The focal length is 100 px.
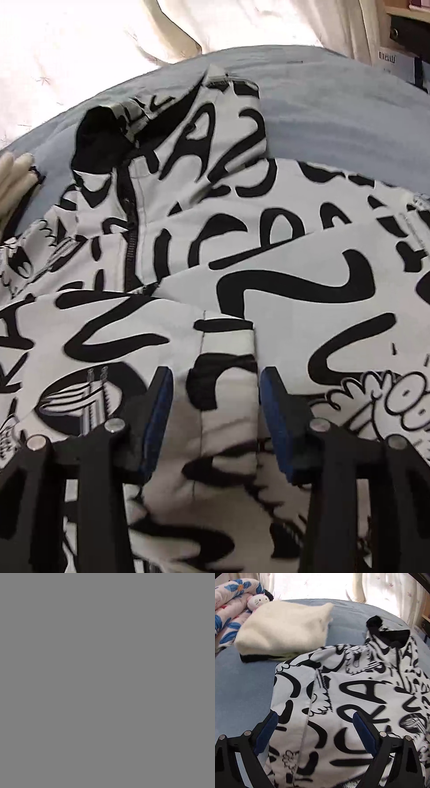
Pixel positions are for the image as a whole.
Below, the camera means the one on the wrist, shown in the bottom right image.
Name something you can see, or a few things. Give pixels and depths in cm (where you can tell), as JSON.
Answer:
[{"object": "small cat plush", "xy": [257, 601]}, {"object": "folded cream fleece", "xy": [284, 627], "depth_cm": 21.5}]

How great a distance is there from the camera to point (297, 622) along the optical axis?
8.75 inches

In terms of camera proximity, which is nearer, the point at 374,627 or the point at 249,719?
the point at 249,719

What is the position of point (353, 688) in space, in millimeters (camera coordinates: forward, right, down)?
(200, 63, 15)

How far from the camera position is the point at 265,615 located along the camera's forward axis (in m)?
0.229

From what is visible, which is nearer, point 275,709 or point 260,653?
point 275,709

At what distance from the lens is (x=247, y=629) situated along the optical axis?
0.203 metres

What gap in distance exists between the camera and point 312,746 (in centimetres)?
13.0

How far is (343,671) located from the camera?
234 mm

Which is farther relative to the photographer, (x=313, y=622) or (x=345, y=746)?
(x=313, y=622)

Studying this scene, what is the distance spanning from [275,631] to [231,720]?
237 millimetres

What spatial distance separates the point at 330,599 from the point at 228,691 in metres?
1.005

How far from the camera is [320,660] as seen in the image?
211 millimetres

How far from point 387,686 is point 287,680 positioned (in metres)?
0.221

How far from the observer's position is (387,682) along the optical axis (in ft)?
0.745

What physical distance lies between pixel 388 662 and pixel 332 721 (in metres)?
0.249

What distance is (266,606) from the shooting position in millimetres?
257

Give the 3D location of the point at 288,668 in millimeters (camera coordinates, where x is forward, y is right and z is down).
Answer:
(192, -68, -24)
